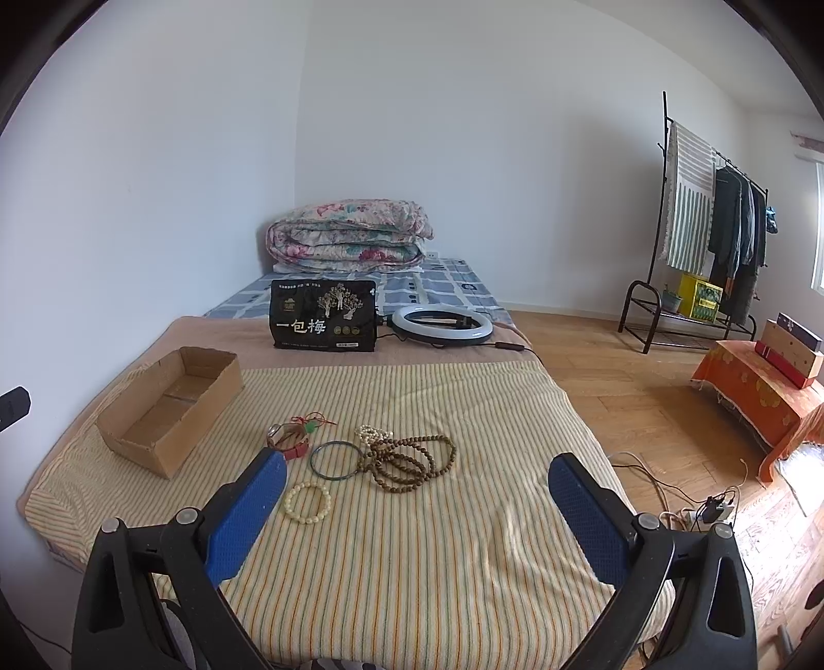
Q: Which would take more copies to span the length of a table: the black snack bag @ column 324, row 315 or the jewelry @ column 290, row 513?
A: The jewelry.
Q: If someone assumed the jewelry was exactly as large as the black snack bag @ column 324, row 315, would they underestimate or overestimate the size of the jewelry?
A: Overestimate.
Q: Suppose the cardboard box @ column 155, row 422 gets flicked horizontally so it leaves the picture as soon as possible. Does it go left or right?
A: Left.
